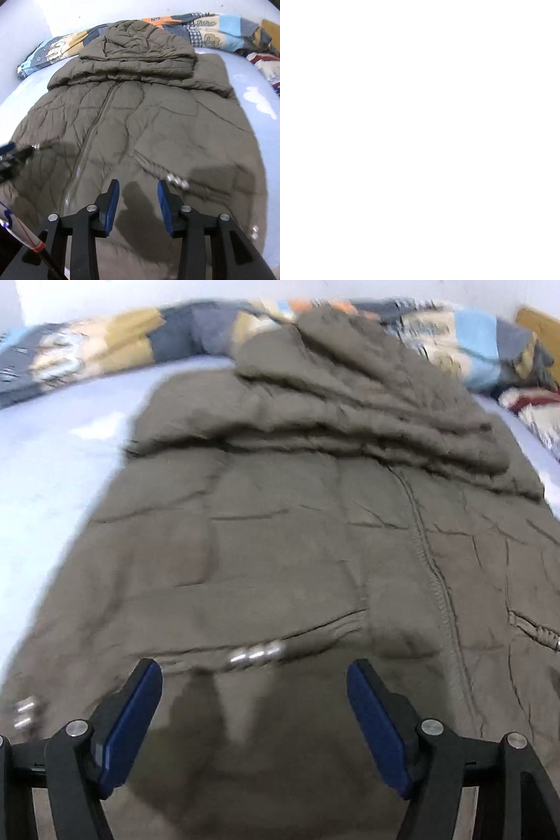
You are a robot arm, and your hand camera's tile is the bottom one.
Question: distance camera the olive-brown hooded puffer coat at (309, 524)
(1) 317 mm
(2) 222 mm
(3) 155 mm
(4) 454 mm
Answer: 2

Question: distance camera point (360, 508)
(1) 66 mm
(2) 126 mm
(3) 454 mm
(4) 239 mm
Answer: 4

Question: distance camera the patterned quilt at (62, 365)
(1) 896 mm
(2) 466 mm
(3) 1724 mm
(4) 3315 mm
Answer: 2

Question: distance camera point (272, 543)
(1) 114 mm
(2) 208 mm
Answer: 2

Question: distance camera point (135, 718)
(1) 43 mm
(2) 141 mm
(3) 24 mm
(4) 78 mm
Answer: 4

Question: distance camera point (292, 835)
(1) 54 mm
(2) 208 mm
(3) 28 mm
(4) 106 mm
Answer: 4

